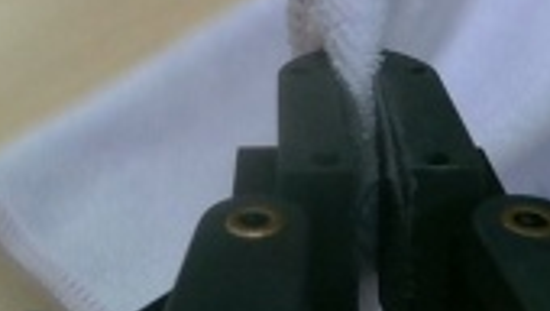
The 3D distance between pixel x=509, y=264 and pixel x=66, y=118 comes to 7.4 inches.
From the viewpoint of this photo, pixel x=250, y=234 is 2.8 inches away.
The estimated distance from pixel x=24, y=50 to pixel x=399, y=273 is 8.3 inches.
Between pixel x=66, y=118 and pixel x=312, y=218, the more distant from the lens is pixel x=66, y=118.
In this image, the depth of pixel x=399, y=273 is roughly 3.3 inches.
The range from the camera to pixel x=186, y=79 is 9.9 inches.
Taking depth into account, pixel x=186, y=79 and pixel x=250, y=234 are 7.3 inches apart.
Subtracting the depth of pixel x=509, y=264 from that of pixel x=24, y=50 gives 7.5 inches.
